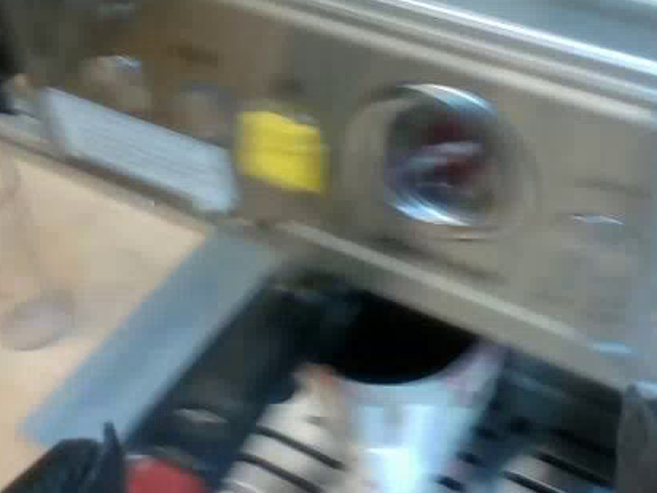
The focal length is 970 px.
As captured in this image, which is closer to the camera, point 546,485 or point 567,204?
point 567,204

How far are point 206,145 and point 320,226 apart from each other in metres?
0.040

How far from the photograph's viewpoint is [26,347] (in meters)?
0.567

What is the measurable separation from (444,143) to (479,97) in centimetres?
1.7

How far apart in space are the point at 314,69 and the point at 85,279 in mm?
418

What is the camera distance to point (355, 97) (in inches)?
9.19

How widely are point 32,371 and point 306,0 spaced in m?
0.405

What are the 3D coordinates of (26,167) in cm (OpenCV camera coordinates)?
(-21.2, -5.5, 69.9)

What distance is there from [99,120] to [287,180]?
7.0cm

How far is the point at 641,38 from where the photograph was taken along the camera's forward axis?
205 millimetres

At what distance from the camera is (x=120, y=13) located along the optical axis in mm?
261

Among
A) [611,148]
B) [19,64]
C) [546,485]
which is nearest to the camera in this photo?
[611,148]

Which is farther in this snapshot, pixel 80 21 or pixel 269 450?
pixel 269 450

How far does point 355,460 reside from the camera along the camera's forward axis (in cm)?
38.3

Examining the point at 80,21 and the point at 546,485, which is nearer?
the point at 80,21

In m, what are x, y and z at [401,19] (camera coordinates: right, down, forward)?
(0.016, -0.050, 0.218)

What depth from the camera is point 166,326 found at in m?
0.518

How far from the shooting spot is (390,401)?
349 mm

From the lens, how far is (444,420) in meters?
0.364

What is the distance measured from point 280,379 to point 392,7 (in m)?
0.294

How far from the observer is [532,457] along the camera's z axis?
43.7 centimetres

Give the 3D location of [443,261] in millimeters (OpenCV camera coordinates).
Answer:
(30, 4, 254)

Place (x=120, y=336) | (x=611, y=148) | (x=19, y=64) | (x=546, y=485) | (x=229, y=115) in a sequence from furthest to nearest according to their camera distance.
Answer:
(x=120, y=336), (x=546, y=485), (x=19, y=64), (x=229, y=115), (x=611, y=148)
